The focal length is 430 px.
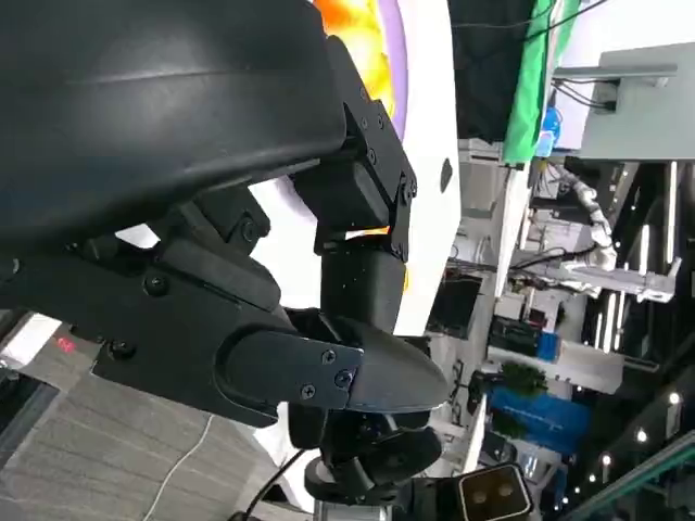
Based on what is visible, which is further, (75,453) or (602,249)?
(602,249)

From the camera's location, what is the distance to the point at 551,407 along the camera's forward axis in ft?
14.548

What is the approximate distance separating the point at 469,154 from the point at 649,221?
4611 millimetres

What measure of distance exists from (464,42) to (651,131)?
80.5 centimetres

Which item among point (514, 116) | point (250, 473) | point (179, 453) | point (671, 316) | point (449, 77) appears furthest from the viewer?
point (671, 316)

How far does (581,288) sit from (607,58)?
1.307 m

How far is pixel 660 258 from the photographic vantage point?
175.33 inches

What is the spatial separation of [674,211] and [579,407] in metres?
2.220

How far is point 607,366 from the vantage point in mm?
4343

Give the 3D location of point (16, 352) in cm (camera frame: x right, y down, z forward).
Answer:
(-66.6, 17.9, 83.6)

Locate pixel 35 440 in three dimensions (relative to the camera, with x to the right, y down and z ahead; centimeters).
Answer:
(-71.6, 40.3, 95.2)

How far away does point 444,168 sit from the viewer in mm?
684

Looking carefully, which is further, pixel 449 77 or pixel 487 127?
pixel 487 127

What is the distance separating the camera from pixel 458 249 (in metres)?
2.403

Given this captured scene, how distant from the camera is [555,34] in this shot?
3.037 feet

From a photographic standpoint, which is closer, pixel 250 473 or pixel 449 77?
pixel 449 77

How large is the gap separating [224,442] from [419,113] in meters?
1.455

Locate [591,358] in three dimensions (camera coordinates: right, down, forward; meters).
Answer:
(2.474, 1.010, 4.411)

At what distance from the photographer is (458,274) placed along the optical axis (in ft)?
8.842

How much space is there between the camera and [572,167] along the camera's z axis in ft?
8.514

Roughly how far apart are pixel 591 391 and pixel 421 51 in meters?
4.833

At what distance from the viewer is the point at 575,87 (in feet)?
4.815

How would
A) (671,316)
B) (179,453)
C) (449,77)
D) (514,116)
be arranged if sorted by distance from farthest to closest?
1. (671,316)
2. (179,453)
3. (514,116)
4. (449,77)
